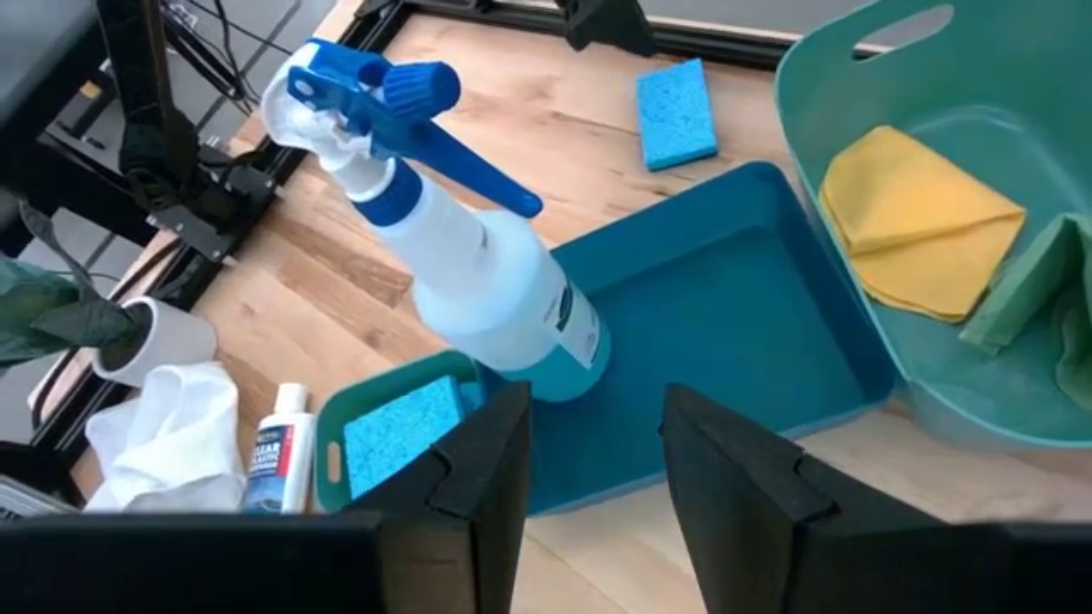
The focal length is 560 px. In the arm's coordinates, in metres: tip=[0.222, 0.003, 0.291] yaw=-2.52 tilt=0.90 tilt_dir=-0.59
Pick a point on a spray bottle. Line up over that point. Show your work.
Spray bottle: pixel (487, 280)
Where the gripper would land: (753, 530)
Offset right in the image: about -0.108 m
Offset up in the image: about 0.122 m
Image right, in the arm's axes = (cos(yaw), sin(yaw)) = (cos(-2.52), sin(-2.52)) = (-0.813, -0.582)
Image up, in the arm's axes = (-sin(yaw), cos(yaw)) = (0.582, -0.813)
Move = offset right * image right + offset up * image up = -0.108 * (-0.813, -0.582) + 0.122 * (0.582, -0.813) = (0.159, -0.036) m
Target = tip + move = (0.222, 0.003) + (0.159, -0.036) = (0.381, -0.033) m
Distance to move = sqrt(0.159^2 + (-0.036)^2) = 0.163 m
Lined up before the move (within 0.02 m)? 0.163 >= 0.02, so no
